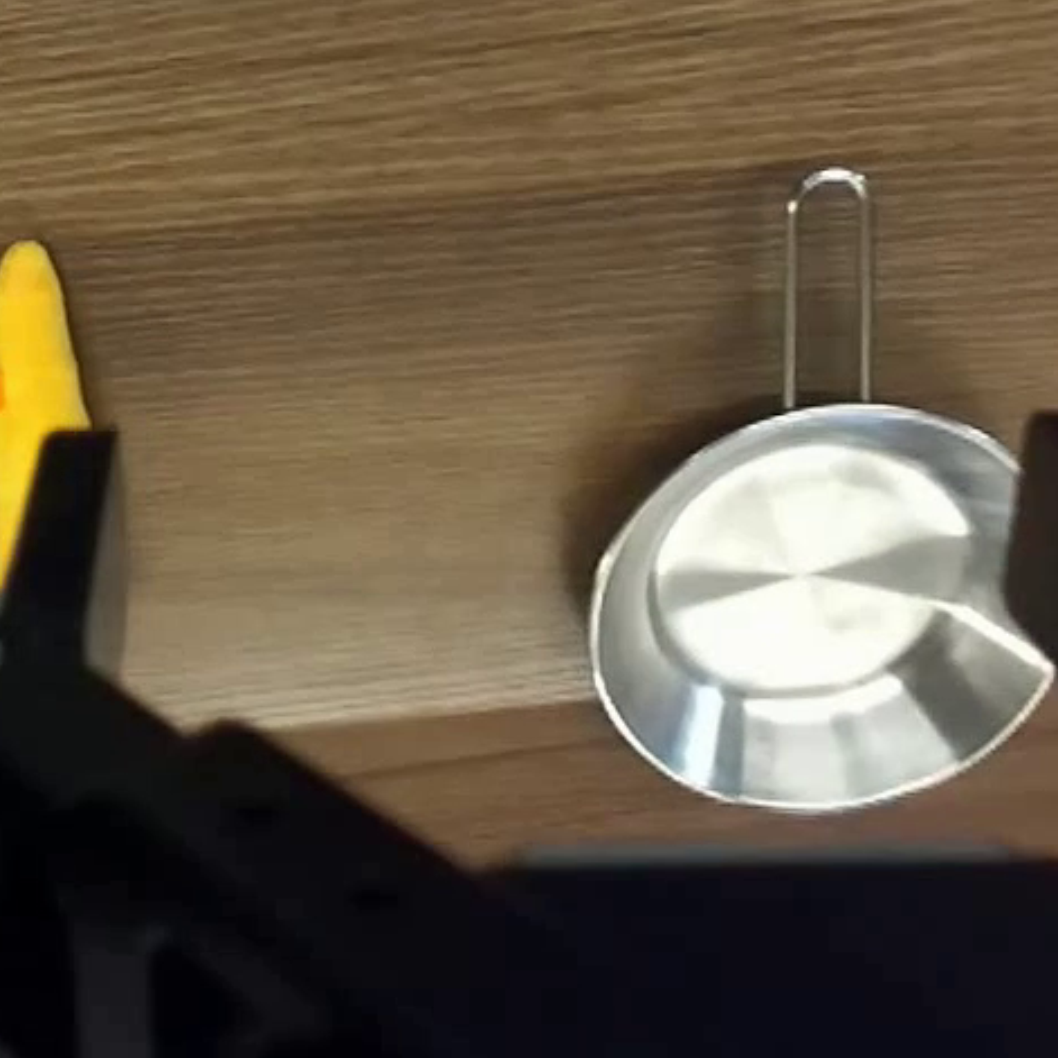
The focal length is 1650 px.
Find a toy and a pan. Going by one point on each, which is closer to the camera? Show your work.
Toy: pixel (32, 378), depth ~ 43.0 cm
Pan: pixel (807, 580), depth ~ 48.5 cm
Compare the depths: 43.0 < 48.5
Answer: toy
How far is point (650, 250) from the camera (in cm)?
45.0
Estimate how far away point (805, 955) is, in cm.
8.7
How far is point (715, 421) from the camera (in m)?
0.472
